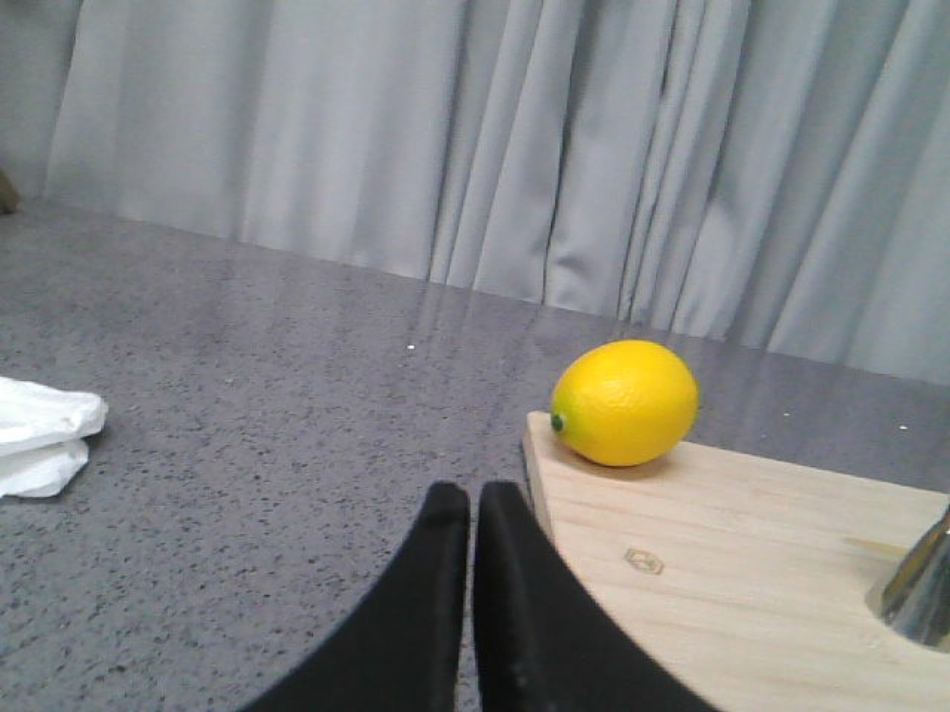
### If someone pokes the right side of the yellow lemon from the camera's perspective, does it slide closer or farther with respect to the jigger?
Farther

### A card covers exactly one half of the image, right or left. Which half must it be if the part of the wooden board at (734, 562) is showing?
Left

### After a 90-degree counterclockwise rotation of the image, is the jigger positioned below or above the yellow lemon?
Above

